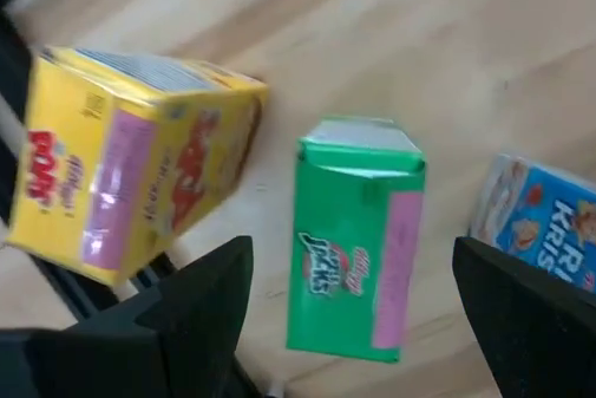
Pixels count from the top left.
- Which way along the image's horizontal axis does the yellow cereal box @ (144, 119) need to go to meet the green box @ (361, 162)? Reply with left or right.
= right
- Which vertical image direction gets the gripper out of the way of the green box @ (361, 162)?
= down
